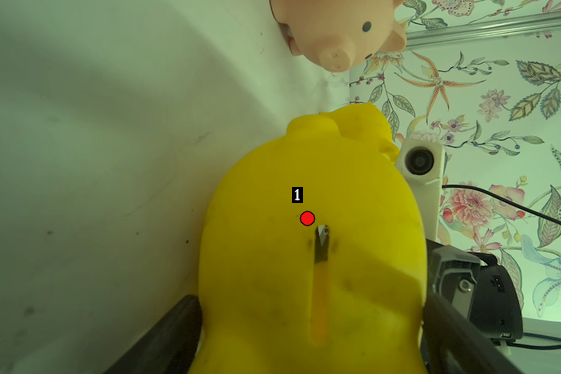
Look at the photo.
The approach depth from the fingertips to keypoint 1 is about 5 millimeters.
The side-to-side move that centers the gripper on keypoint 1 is 2 millimeters to the left.
